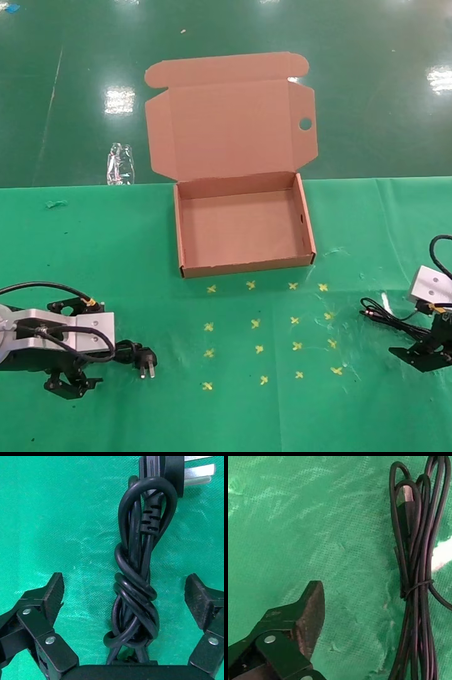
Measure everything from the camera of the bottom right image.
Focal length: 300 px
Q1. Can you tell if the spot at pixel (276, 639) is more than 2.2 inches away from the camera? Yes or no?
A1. Yes

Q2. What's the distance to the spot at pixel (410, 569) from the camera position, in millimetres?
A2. 144 millimetres

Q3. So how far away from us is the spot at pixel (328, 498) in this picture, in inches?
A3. 6.2 inches

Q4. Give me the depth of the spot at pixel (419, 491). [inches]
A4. 5.5 inches

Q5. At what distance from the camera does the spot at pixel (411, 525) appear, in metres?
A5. 0.144 metres

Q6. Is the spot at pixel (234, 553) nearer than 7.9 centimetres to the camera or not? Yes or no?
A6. No

